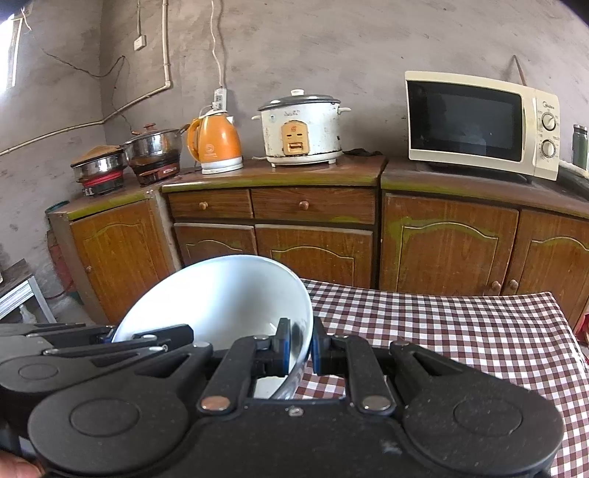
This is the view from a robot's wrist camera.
- viewer distance to the table @ (460, 331): 0.470 meters
- the spot at (176, 58) or the spot at (510, 213) in front: the spot at (510, 213)
- far object the spot at (88, 129) vs the spot at (409, 102): the spot at (88, 129)
- the spot at (399, 134) depth estimate: 0.969 meters
- the spot at (437, 186) camera depth: 0.578 meters
- the table @ (460, 331) to the spot at (88, 129) straight line: 2.397 meters
- the spot at (437, 186) distance from the spot at (510, 213): 0.212 meters
- viewer distance to the spot at (153, 254): 1.003 meters
